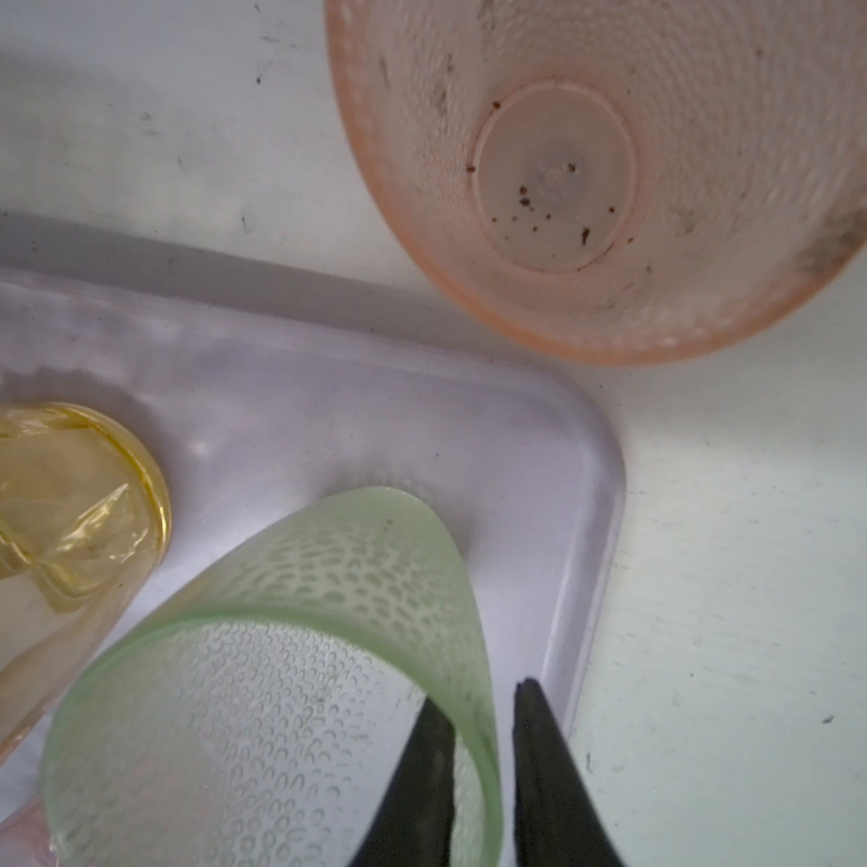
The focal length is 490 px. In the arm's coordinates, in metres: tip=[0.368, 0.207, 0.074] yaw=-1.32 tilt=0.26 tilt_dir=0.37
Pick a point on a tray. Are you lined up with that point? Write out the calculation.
Tray: at (278, 413)
Spot straight below the gripper: (487, 706)
Offset right in the picture: about -0.063 m
Offset up in the picture: about 0.044 m
Picture right, in the arm's axes = (cos(yaw), sin(yaw)) = (cos(-1.32), sin(-1.32)) = (0.248, -0.969)
Picture up, in the arm's axes = (-sin(yaw), cos(yaw)) = (0.969, 0.248)
Move = offset right * picture right + offset up * picture up = -0.063 * (0.248, -0.969) + 0.044 * (0.969, 0.248) = (0.027, 0.072) m
Target = tip + move = (0.368, 0.207) + (0.027, 0.072) = (0.395, 0.279) m
Distance to move = sqrt(0.027^2 + 0.072^2) = 0.077 m
Lined up (within 0.02 m)? 0.077 >= 0.02, so no
